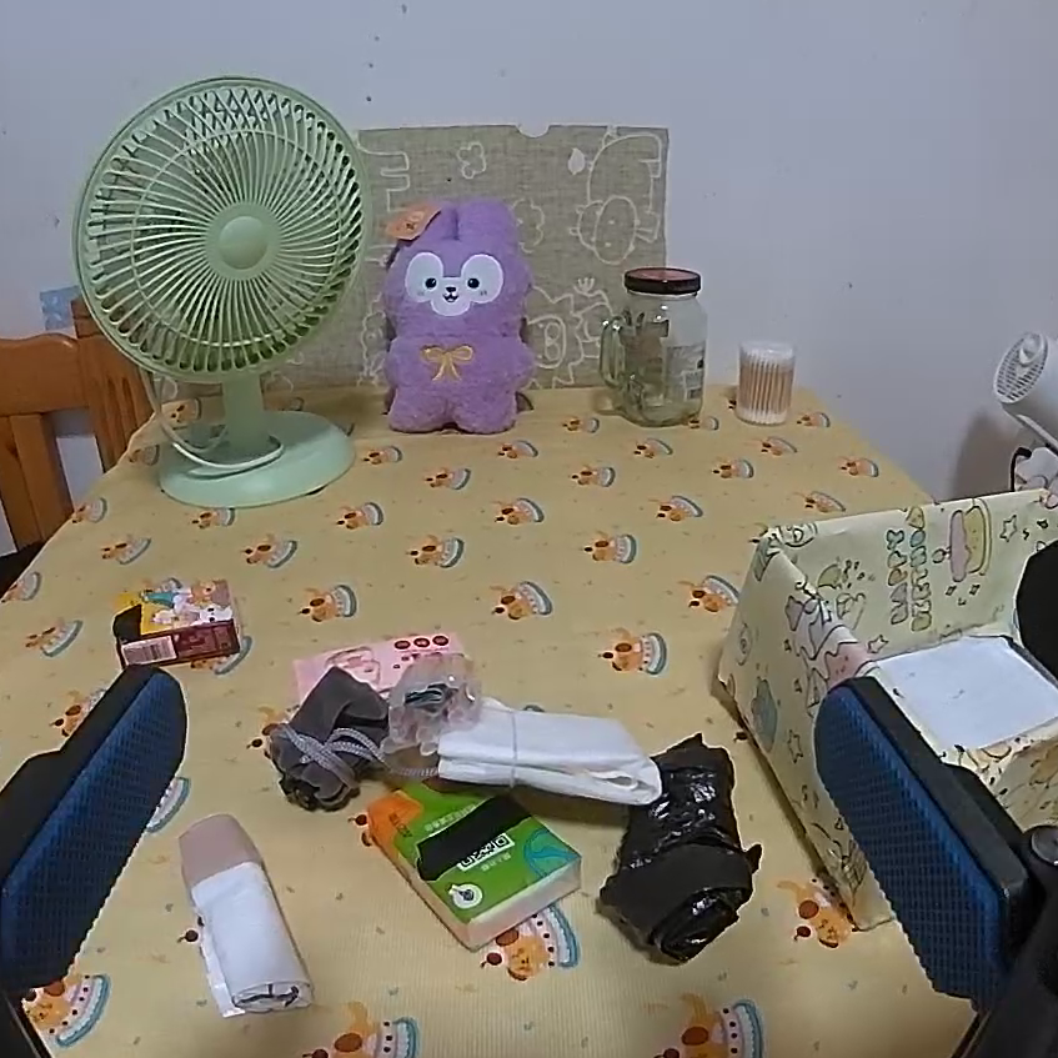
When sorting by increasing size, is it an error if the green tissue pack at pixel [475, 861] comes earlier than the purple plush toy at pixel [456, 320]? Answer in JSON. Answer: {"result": "no"}
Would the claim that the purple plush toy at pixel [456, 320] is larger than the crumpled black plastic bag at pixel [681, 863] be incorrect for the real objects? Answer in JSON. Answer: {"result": "no"}
